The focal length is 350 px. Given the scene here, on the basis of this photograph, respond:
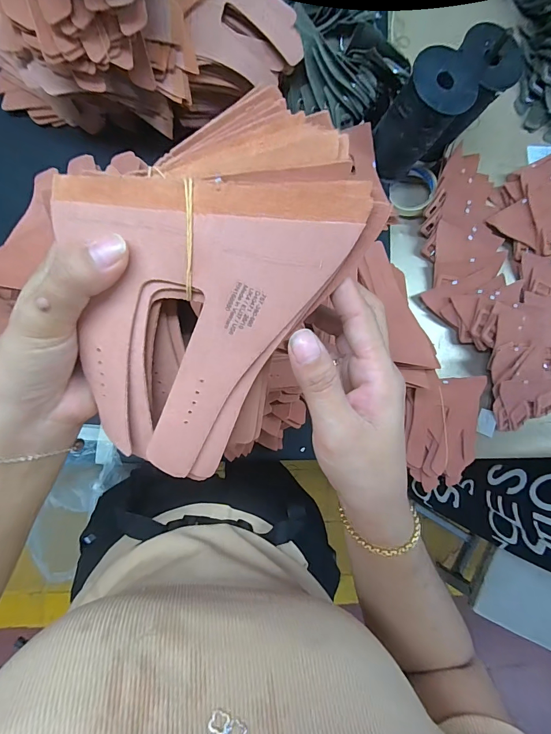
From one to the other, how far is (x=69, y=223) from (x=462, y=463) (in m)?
0.677

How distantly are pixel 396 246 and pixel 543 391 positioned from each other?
390 millimetres

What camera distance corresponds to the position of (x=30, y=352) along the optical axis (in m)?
0.168

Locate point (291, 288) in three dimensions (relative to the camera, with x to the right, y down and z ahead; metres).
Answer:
(0.008, -0.040, 0.181)

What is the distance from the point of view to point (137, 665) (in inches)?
6.96

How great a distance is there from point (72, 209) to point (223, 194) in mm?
70

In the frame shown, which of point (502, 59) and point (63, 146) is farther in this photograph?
point (63, 146)

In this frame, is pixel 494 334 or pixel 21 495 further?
pixel 494 334

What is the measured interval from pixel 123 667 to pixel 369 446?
0.537 feet

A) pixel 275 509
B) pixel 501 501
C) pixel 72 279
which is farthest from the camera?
pixel 501 501

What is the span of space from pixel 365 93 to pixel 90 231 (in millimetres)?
568

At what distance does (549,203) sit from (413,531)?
0.746 meters

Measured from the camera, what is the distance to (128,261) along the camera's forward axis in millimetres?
167

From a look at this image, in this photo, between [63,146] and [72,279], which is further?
[63,146]

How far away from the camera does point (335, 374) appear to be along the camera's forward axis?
17.8cm

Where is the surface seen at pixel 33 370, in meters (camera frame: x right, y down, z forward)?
(-0.117, 0.002, 0.171)

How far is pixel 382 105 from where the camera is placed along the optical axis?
601mm

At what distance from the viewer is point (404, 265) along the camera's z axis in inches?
26.58

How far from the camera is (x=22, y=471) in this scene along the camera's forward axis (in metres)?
0.202

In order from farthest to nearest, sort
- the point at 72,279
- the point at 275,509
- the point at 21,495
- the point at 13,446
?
the point at 275,509 > the point at 21,495 > the point at 13,446 > the point at 72,279

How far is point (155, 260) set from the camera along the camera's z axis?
0.552ft

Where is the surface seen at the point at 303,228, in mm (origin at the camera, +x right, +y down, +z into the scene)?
(13, -66, 169)

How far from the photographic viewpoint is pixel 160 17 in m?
0.415
